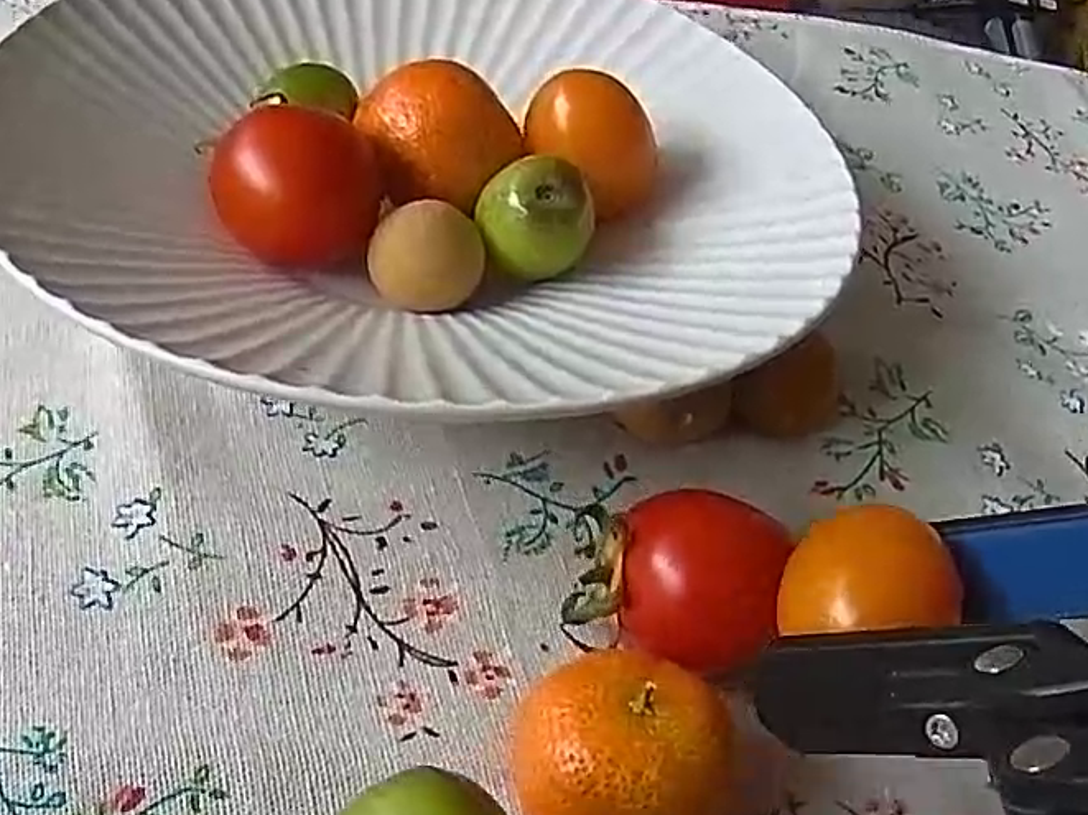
Ignore everything else; how wide is the red tomato @ (298, 181)?
Options: 37 millimeters | 59 millimeters
37 millimeters

Which of the red tomato @ (298, 181) or the tangerine @ (618, 746) is the shorter distance from the camera?
Options: the tangerine | the red tomato
the tangerine

